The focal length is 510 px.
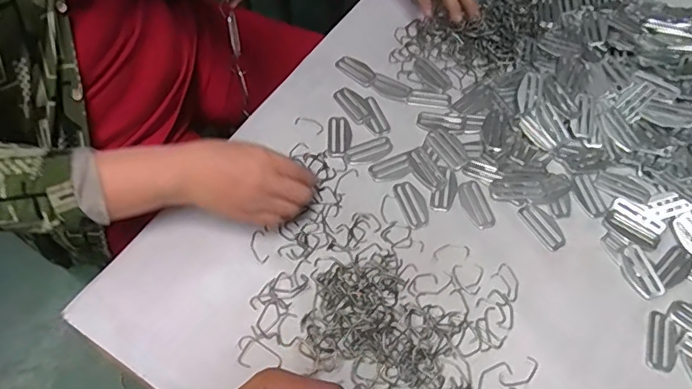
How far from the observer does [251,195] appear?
1.550 ft

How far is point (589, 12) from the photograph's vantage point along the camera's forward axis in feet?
2.366

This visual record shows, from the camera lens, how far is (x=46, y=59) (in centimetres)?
53.9

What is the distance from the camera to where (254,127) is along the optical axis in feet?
2.023

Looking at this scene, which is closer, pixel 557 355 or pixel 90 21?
pixel 557 355

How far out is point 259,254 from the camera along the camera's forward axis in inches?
20.81

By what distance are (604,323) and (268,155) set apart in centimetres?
37.2

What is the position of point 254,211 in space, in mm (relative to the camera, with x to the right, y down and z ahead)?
(-88, 16, 488)

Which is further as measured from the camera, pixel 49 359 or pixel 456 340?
pixel 49 359

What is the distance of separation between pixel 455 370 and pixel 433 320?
51 millimetres

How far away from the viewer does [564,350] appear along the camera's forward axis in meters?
0.485

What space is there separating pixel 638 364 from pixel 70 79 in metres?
0.659

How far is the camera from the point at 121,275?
527mm

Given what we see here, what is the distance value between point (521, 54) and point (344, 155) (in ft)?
0.954

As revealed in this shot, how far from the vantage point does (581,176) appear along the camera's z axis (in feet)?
1.933

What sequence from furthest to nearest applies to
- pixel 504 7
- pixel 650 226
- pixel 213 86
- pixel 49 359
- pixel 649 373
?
pixel 49 359 → pixel 213 86 → pixel 504 7 → pixel 650 226 → pixel 649 373

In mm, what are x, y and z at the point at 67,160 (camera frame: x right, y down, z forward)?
(-248, -30, 459)

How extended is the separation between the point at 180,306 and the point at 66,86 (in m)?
0.275

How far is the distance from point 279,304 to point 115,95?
0.323 meters

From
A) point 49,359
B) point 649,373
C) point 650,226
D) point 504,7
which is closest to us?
point 649,373

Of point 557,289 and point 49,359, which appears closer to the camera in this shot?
point 557,289

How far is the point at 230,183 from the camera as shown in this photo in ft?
1.521

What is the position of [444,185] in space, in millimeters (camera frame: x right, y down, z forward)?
(113, -10, 579)
